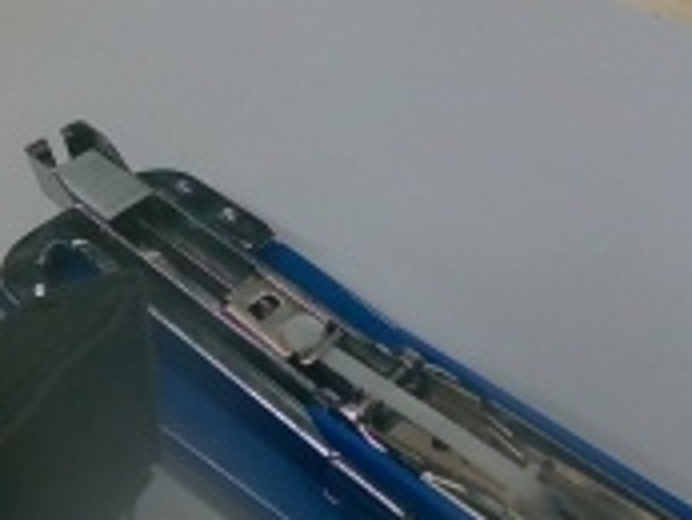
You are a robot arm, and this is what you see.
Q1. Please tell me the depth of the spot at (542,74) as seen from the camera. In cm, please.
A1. about 27.8 cm

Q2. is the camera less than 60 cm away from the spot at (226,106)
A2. yes

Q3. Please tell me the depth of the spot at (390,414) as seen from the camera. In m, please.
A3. about 0.155 m

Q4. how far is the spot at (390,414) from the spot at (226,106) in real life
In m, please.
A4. about 0.156 m

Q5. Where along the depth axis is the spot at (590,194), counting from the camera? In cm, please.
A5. about 23.6 cm

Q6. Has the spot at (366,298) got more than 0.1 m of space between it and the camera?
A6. yes

